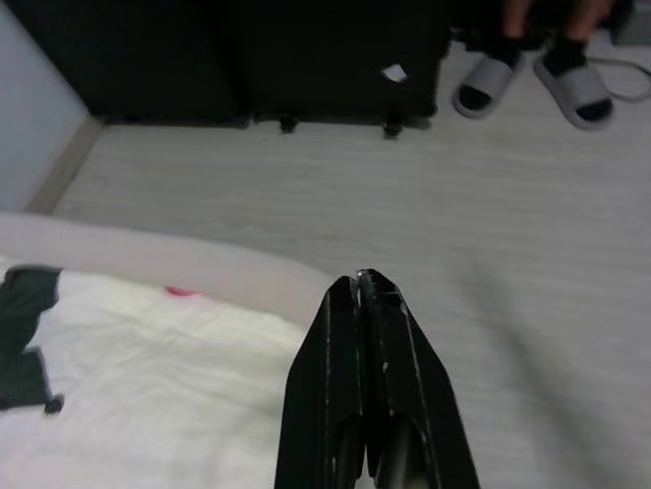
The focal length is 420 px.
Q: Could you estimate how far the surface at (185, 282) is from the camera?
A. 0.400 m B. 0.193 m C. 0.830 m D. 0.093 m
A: A.
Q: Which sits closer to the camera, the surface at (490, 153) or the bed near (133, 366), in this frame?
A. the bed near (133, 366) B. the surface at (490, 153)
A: A.
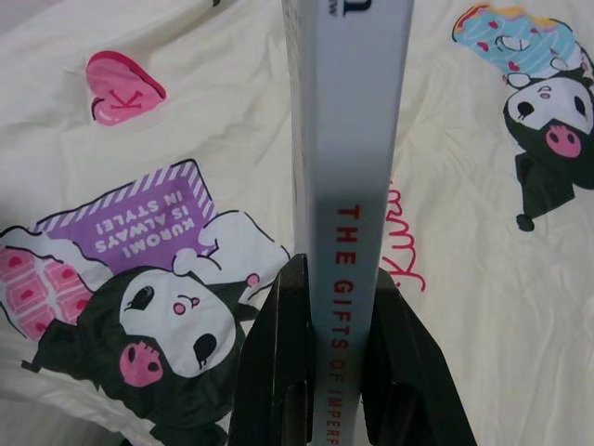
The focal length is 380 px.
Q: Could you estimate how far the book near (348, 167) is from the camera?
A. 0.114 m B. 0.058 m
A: B.
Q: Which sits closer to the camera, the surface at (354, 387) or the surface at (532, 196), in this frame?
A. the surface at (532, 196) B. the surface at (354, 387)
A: B.
